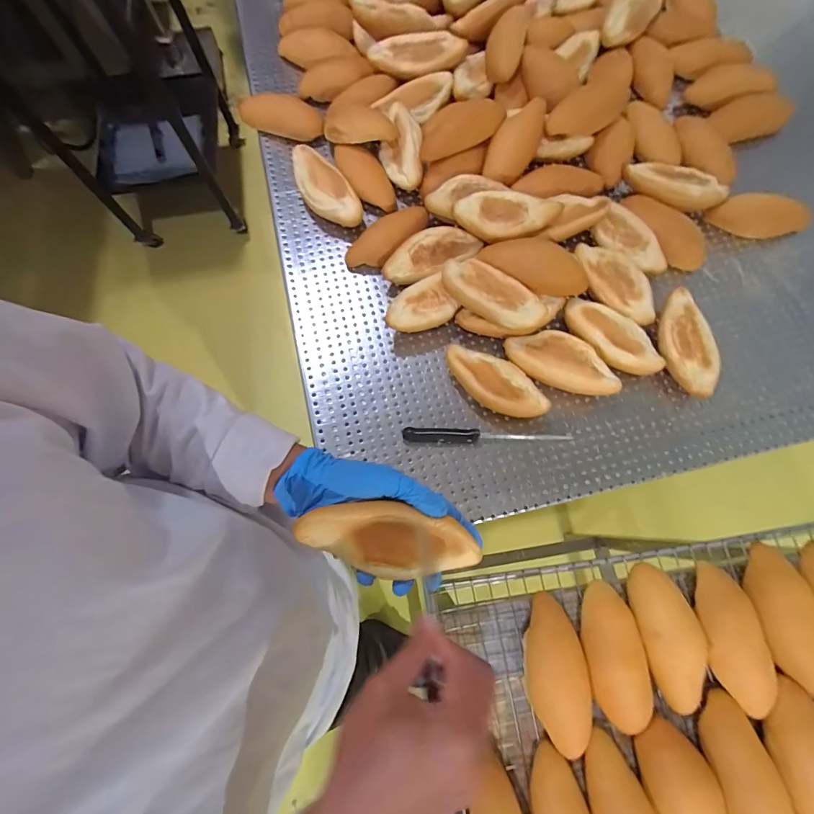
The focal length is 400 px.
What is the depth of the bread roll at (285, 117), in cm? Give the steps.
Edge pixels: (239, 103), (322, 126)
Actual span across the line of sight ≈ 14.1 cm
Apparent span = √((322 − 239)² + (126 − 103)²) = 86 px
Distance from the camera = focal length × actual span ÷ apparent span = 400 × 14.1 ÷ 86 = 65.6 cm
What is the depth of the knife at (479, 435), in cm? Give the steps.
Edge pixels: (401, 434), (572, 440)
Actual span across the line of sight ≈ 22.2 cm
Apparent span = √((572 − 401)² + (440 − 434)²) = 171 px
Distance from the camera = focal length × actual span ÷ apparent span = 400 × 22.2 ÷ 171 = 51.9 cm
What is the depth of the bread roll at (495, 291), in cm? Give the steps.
Edge pixels: (444, 267), (545, 324)
Actual span across the line of sight ≈ 15.2 cm
Apparent span = √((545 − 444)² + (324 − 267)²) = 116 px
Distance from the camera = focal length × actual span ÷ apparent span = 400 × 15.2 ÷ 116 = 52.4 cm
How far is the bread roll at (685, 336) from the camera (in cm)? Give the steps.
Edge pixels: (668, 296), (711, 396)
Actual span across the line of sight ≈ 14.7 cm
Apparent span = √((711 − 668)² + (396 − 296)²) = 109 px
Distance from the camera = focal length × actual span ÷ apparent span = 400 × 14.7 ÷ 109 = 53.9 cm
